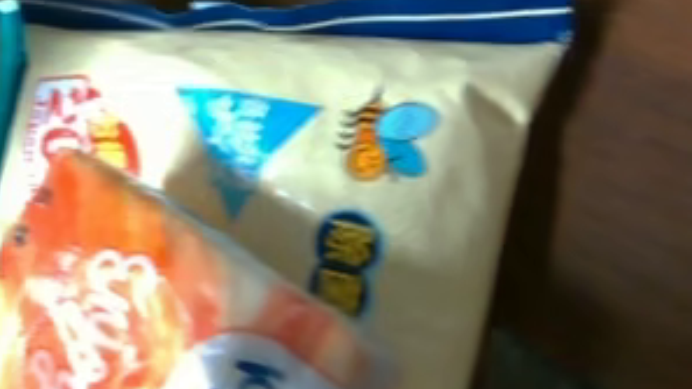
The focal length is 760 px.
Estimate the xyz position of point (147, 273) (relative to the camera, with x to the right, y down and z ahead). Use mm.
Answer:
(-32, 13, 121)

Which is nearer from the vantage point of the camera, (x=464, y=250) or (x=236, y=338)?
(x=236, y=338)

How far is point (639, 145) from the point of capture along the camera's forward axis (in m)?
0.150

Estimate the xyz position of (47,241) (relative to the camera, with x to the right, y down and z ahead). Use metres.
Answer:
(-0.053, 0.009, 0.129)

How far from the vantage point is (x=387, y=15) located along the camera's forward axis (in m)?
0.158

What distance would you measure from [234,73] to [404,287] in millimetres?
55

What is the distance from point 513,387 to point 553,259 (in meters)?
0.059

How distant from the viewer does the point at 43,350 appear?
125 millimetres

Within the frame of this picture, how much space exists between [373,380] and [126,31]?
0.103 m

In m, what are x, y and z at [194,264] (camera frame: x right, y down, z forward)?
(-0.024, 0.011, 0.120)

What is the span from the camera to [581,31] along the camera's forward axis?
0.161 m

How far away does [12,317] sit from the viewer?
129 mm

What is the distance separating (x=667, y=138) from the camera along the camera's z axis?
148 mm

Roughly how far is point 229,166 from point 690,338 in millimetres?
84

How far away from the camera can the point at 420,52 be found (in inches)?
5.95

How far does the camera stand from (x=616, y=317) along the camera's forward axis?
144mm

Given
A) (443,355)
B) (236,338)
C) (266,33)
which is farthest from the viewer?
(266,33)

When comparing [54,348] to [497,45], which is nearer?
[54,348]

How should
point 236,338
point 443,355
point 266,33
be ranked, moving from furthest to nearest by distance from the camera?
point 266,33
point 443,355
point 236,338

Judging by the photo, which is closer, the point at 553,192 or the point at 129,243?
the point at 129,243

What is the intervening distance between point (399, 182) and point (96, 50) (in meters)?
0.080

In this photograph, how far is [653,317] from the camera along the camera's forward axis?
14.2 cm

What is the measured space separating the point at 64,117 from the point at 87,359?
0.225 feet
